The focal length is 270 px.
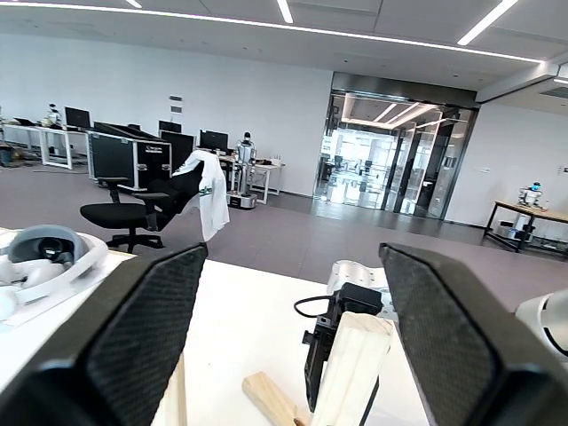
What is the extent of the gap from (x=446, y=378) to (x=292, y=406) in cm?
37.4

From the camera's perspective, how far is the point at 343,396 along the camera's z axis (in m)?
0.206

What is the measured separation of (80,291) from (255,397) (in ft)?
1.482

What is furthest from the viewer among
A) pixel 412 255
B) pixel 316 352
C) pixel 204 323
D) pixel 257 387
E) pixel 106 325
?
pixel 204 323

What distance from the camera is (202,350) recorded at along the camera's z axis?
0.471 metres

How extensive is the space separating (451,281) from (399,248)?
23 millimetres

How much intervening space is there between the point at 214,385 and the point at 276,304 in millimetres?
247

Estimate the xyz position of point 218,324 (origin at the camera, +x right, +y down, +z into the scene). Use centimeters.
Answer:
(-14.3, 18.5, 54.2)

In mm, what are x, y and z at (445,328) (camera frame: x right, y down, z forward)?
(36, 22, 62)

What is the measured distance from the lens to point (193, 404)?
0.377 m

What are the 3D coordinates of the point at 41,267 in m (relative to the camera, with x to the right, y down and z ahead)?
(-0.527, 0.074, 0.569)

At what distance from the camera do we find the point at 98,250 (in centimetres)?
63.3

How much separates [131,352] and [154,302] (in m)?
0.012

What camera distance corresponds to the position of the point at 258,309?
2.000 ft

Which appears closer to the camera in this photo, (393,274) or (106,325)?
(106,325)

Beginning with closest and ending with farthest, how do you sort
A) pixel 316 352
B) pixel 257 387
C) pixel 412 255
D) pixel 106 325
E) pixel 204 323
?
pixel 106 325
pixel 412 255
pixel 316 352
pixel 257 387
pixel 204 323

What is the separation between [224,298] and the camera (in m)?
0.627

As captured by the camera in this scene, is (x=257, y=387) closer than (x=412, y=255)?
No

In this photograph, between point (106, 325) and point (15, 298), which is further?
point (15, 298)

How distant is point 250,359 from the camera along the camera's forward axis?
468 millimetres

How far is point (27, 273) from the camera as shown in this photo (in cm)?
55.5

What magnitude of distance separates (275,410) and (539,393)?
392 millimetres

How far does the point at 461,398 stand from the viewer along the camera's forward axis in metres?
0.056
